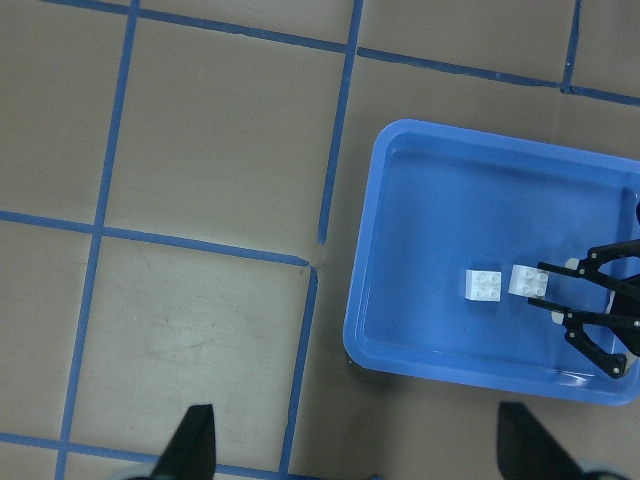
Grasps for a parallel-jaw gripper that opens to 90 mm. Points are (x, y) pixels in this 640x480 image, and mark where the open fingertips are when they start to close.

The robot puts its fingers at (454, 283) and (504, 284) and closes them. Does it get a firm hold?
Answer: Yes

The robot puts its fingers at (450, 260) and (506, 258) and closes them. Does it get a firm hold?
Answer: No

